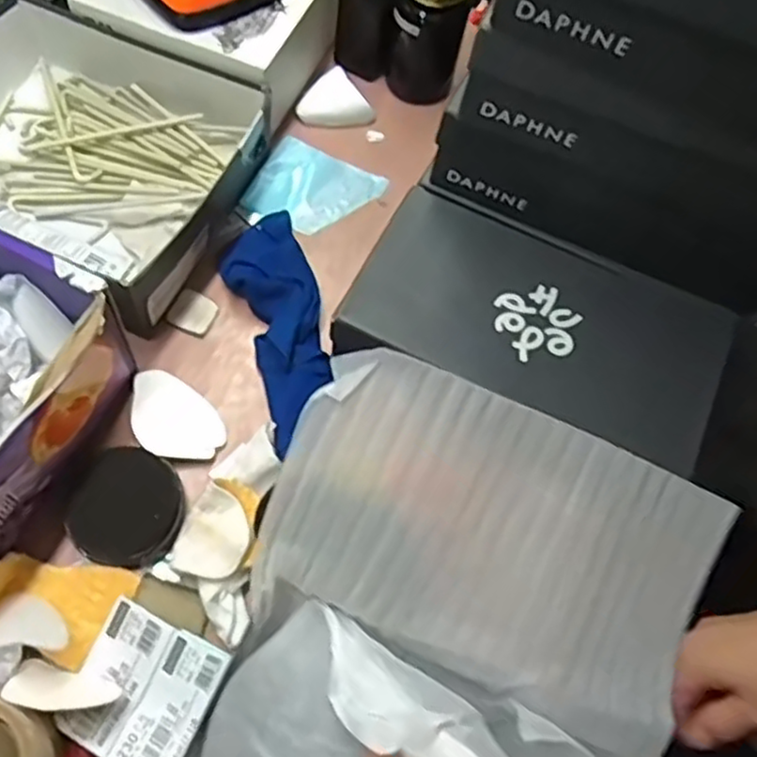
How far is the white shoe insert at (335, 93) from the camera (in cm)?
80.1
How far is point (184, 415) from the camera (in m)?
0.622
